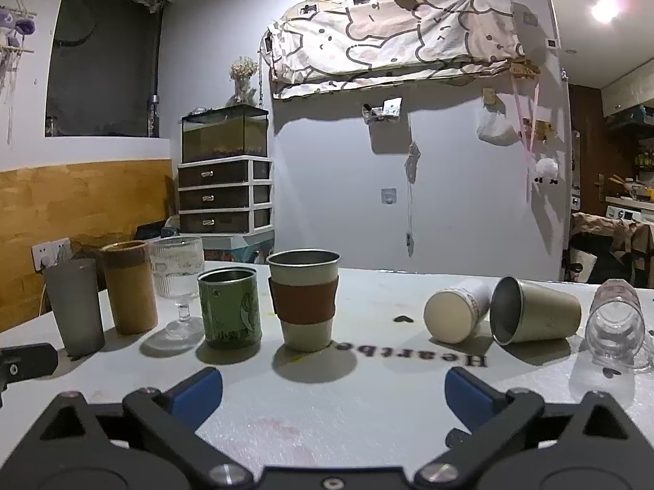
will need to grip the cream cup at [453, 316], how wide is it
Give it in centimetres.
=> 6.0 centimetres
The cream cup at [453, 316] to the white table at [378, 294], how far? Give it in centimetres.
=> 20.8 centimetres
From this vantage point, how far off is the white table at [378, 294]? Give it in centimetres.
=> 58.7 centimetres
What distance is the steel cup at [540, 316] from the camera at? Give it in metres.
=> 0.354 metres
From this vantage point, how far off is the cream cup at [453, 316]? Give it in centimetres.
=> 39.0 centimetres
